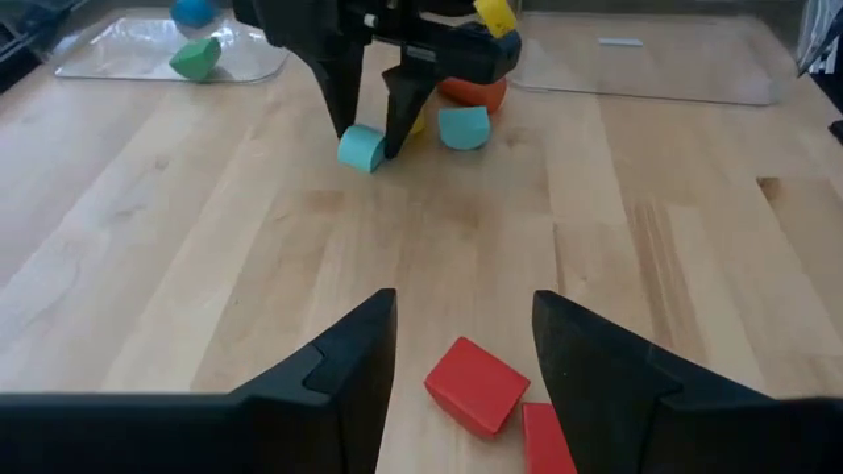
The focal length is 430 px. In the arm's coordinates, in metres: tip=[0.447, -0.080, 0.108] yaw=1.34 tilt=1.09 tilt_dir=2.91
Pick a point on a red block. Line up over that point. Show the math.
Red block: pixel (477, 383)
Where the gripper would land: (449, 447)
Offset right in the image ≈ 0.013 m
Offset up in the image ≈ 0.020 m
Image right, in the arm's axes = (cos(yaw), sin(yaw)) = (cos(1.34), sin(1.34)) = (0.229, 0.973)
Image up, in the arm's axes = (-sin(yaw), cos(yaw)) = (-0.973, 0.229)
Move = offset right × image right + offset up × image up = 0.013 × (0.229, 0.973) + 0.020 × (-0.973, 0.229) = (-0.016, 0.017) m
New position = tip + move = (0.447, -0.080) + (-0.016, 0.017) = (0.431, -0.063) m
Distance to move = √((-0.016)² + 0.017²) = 0.023 m
Lined up to begin with (within 0.02 m)? 0.023 ≥ 0.02, so no
